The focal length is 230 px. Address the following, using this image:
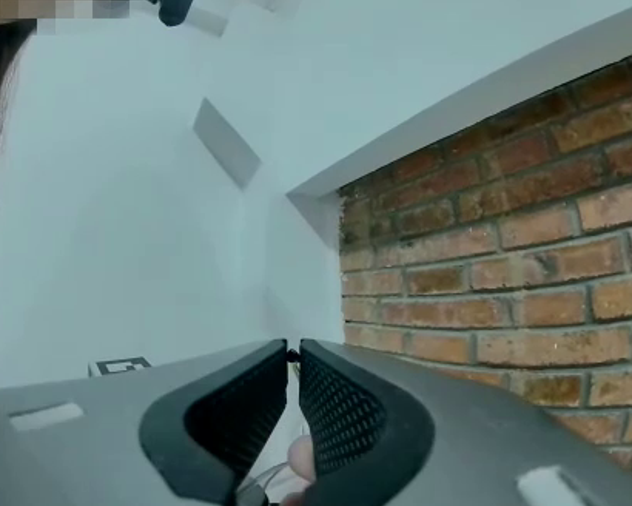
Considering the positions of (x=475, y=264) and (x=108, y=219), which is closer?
(x=475, y=264)

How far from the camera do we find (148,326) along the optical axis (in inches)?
17.88

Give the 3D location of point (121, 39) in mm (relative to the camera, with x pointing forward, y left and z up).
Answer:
(415, 623, 674)

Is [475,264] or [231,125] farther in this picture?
[231,125]

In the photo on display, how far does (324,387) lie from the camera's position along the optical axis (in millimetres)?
92

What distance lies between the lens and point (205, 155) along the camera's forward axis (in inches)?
22.20

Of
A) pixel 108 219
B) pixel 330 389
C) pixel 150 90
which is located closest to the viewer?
pixel 330 389

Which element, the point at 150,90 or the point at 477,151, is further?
the point at 150,90

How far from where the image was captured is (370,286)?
0.525 m

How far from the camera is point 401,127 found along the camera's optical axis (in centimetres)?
30.9

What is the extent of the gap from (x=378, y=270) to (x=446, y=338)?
7.74 inches

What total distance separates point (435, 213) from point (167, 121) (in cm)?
70.6

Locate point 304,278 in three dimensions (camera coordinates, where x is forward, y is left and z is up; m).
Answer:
(0.555, 0.027, -0.061)

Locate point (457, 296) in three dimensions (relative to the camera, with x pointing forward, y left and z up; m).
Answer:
(0.372, -0.242, -0.079)

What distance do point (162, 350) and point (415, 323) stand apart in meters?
0.549

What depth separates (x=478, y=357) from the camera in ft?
1.083

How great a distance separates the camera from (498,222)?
322 millimetres

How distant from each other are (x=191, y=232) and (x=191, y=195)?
98 millimetres

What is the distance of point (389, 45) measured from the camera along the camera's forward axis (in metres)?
0.292

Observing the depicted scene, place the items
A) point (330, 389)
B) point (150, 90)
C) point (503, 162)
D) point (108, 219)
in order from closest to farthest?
point (330, 389), point (503, 162), point (108, 219), point (150, 90)

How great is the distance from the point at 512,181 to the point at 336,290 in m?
0.442

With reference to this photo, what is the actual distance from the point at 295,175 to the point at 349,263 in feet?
0.828

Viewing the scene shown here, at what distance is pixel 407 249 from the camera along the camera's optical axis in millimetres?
458
